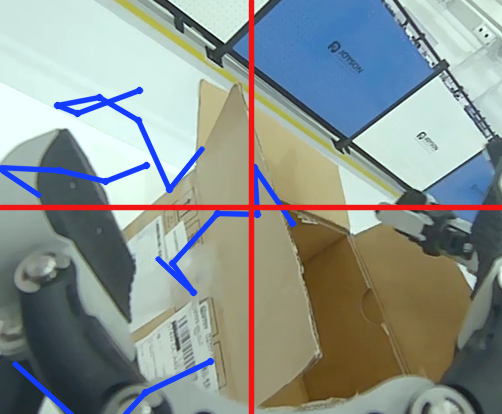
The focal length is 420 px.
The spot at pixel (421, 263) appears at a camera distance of 22.9 in.
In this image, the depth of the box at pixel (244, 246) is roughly 13.0 in.
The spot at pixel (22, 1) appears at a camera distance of 65.2 in.
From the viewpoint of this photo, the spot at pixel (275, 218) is 11.4 in away.
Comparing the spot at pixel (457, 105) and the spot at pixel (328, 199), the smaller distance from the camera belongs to the spot at pixel (328, 199).
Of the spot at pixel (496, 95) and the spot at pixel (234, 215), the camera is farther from the spot at pixel (496, 95).
